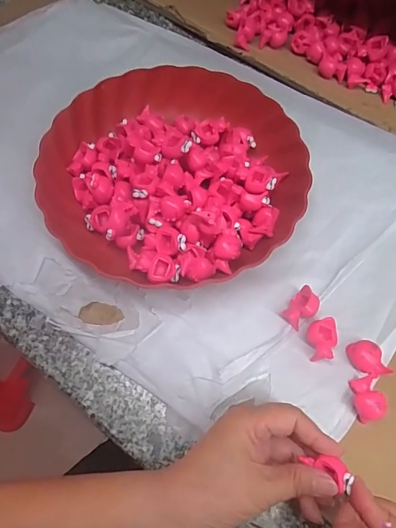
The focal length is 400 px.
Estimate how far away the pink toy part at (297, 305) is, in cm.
34.1
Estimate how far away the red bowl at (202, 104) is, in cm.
38.3
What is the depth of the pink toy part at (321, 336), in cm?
33.2
